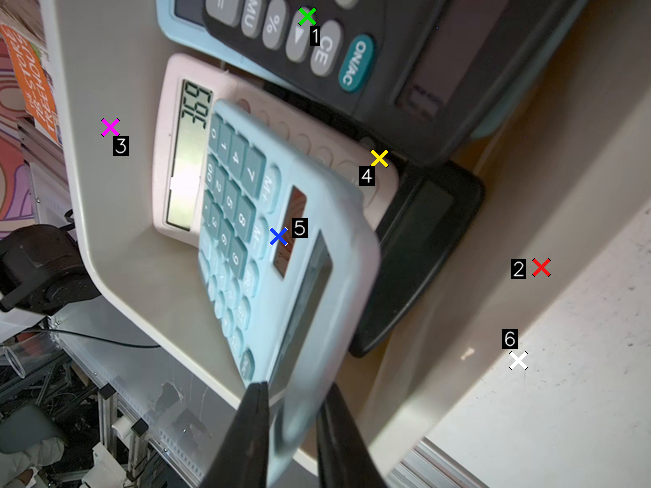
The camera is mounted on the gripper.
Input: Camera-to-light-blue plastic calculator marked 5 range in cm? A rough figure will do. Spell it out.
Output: eleven centimetres
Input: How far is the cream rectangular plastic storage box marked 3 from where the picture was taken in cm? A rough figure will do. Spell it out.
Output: fifteen centimetres
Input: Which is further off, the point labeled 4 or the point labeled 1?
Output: the point labeled 4
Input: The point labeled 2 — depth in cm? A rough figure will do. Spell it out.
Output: seven centimetres
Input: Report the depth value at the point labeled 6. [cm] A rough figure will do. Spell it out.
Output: twenty-three centimetres
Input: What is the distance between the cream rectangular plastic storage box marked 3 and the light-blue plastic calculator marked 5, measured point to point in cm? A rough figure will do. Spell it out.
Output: thirteen centimetres
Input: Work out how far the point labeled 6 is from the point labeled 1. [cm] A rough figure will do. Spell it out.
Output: twenty-six centimetres
